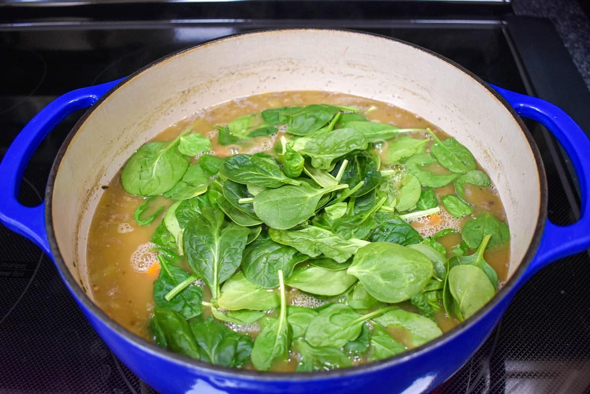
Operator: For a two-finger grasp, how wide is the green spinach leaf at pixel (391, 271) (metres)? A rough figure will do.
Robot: 0.04 m.
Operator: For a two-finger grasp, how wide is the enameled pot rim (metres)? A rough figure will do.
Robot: 0.27 m.
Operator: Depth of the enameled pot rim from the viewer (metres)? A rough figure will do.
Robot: 0.43 m.
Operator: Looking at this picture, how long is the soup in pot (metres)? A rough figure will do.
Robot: 0.29 m.
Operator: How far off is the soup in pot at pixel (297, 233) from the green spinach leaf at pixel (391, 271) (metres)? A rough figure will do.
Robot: 0.07 m.
